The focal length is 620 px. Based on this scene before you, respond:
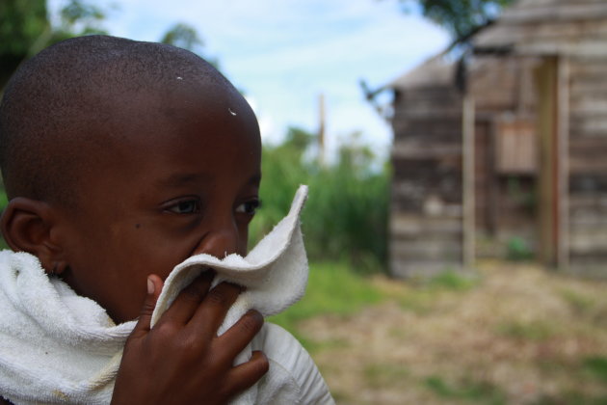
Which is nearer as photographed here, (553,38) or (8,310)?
(8,310)

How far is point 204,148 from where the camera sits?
100 centimetres

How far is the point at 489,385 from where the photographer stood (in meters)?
3.89

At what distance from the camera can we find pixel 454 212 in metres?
7.51

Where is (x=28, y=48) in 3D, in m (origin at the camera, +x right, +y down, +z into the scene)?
(-3.20, -1.79, 7.20)

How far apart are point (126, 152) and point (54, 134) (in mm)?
132

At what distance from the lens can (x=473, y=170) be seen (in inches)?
457

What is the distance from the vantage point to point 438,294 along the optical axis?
6.56 meters

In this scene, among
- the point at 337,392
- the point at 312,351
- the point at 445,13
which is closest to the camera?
the point at 337,392

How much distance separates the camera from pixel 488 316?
18.1ft

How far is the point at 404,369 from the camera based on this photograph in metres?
4.21

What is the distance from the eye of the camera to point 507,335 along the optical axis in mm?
4977

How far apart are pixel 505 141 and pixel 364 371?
8.18 metres

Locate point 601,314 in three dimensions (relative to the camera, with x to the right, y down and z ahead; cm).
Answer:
(265, 100, 549)

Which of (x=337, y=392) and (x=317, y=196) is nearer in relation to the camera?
(x=337, y=392)

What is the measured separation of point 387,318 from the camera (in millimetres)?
5566

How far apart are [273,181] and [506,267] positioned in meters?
3.28

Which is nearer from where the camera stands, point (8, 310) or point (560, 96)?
point (8, 310)

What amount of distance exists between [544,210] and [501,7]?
6.50 meters

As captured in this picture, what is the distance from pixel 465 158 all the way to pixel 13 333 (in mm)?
6949

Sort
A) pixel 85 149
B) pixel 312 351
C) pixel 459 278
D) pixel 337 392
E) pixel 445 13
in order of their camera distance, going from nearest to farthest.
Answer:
pixel 85 149, pixel 337 392, pixel 312 351, pixel 459 278, pixel 445 13

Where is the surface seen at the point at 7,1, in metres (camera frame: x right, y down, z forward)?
(-3.20, -2.17, 6.69)

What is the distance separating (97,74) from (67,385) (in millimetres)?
500
